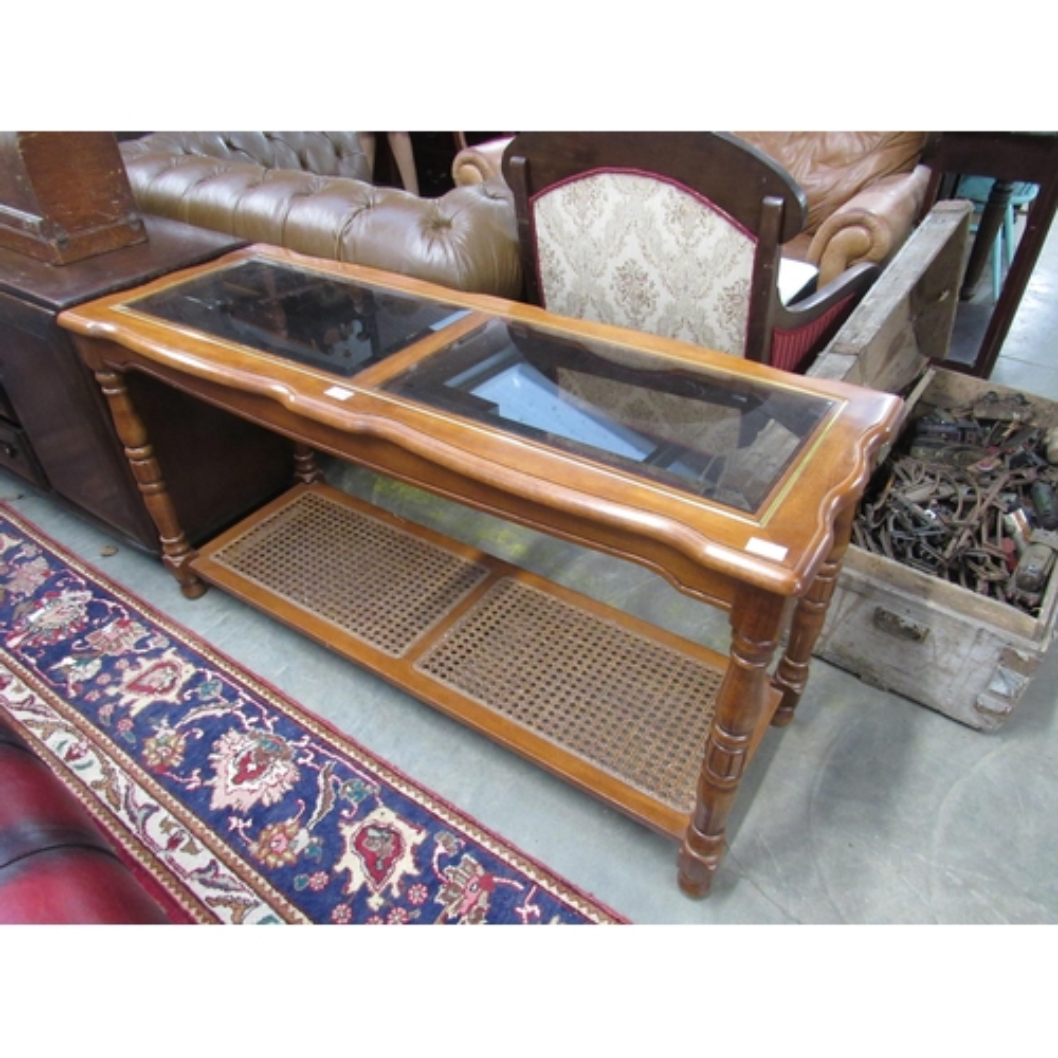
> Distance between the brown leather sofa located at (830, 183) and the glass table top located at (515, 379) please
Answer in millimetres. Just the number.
1643
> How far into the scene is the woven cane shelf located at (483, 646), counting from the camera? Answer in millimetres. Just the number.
1697
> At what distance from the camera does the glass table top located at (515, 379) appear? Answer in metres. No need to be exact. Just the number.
1.41
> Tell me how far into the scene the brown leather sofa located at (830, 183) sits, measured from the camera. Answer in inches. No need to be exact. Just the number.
104
